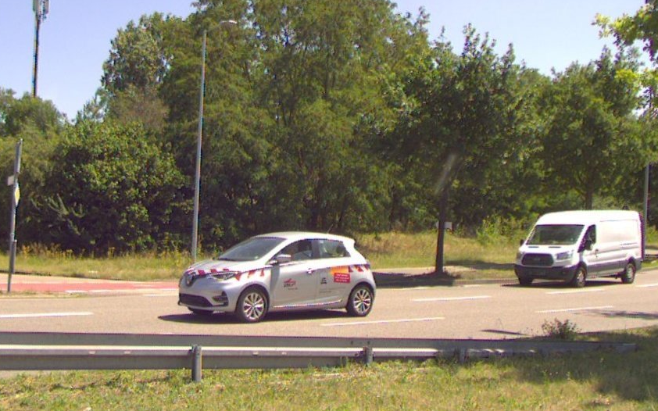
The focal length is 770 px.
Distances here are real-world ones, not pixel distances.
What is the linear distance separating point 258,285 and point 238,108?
23311 mm

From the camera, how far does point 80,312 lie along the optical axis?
513 inches

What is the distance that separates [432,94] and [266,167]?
380 inches

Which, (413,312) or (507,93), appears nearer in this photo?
(413,312)

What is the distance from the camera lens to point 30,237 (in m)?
29.9

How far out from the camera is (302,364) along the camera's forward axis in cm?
759

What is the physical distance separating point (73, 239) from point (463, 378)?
25297mm

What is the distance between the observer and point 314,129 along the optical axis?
35.4 m

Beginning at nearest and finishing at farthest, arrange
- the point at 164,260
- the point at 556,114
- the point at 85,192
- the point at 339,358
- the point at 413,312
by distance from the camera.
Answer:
the point at 339,358
the point at 413,312
the point at 164,260
the point at 85,192
the point at 556,114

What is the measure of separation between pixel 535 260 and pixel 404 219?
20469 millimetres

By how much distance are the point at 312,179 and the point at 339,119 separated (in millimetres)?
3975

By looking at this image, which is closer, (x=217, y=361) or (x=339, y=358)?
(x=217, y=361)

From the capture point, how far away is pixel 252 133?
33.1 metres

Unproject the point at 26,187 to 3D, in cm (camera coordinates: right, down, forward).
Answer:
(-1223, -73, 2969)

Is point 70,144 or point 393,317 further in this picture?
point 70,144

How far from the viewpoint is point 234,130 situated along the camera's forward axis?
33501 millimetres

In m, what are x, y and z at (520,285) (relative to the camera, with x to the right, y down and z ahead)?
(5.43, 2.27, 23.91)

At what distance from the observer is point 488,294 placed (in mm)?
19931

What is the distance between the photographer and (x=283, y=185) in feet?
123

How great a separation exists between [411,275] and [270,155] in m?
10.3

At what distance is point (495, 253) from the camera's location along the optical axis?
126 feet

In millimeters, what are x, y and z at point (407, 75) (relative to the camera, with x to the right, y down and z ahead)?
(2570, -4300, 27780)

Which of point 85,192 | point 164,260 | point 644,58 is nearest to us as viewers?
point 644,58
